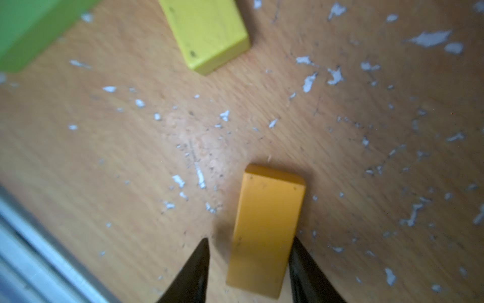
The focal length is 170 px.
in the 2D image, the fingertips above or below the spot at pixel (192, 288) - above
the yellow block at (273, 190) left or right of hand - right
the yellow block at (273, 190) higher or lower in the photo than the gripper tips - higher
